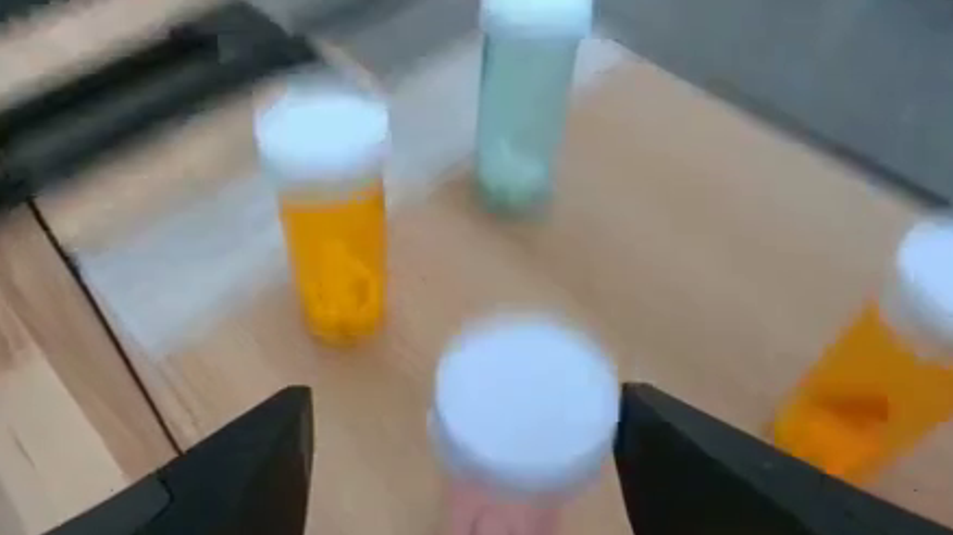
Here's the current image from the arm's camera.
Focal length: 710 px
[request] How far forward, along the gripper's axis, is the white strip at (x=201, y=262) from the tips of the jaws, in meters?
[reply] 0.091 meters ahead.
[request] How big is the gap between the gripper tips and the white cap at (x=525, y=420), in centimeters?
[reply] The gap is 1.3 centimeters.
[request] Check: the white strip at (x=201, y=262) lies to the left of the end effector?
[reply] yes
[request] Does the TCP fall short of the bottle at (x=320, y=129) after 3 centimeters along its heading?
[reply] yes
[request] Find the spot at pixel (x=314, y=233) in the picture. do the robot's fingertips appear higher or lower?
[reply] The robot's fingertips are lower in the picture.
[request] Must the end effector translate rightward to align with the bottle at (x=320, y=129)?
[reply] no
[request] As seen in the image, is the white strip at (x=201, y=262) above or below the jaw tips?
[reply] In the image, the white strip at (x=201, y=262) is above the jaw tips.
